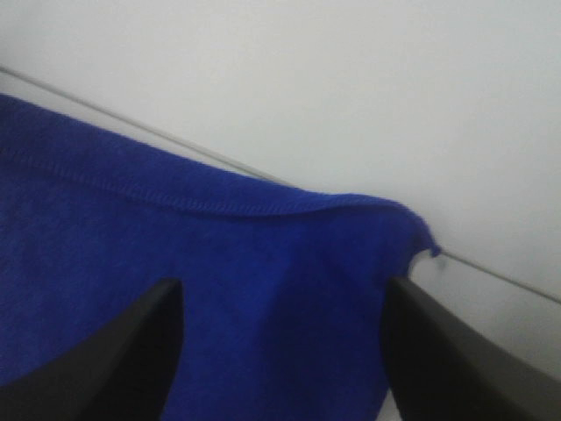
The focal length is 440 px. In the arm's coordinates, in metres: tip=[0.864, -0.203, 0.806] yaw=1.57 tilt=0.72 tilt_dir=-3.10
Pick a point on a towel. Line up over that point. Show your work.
Towel: pixel (283, 267)
Going straight down, the gripper lands at: (283, 324)
Error right in the image ≈ 0.000 m
Error up in the image ≈ 0.023 m
Image right, in the arm's axes = (cos(yaw), sin(yaw)) = (cos(1.57), sin(1.57)) = (0.001, 1.000)
Image up, in the arm's axes = (-sin(yaw), cos(yaw)) = (-1.000, 0.001)
Move = error right × image right + error up × image up = 0.000 × (0.001, 1.000) + 0.023 × (-1.000, 0.001) = (-0.023, 0.000) m
Goal = tip + move = (0.864, -0.203) + (-0.023, 0.000) = (0.841, -0.203) m
Length of the move = √((-0.023)² + 0.000²) = 0.023 m
Lined up before the move (within 0.02 m)? 0.023 ≥ 0.02, so no
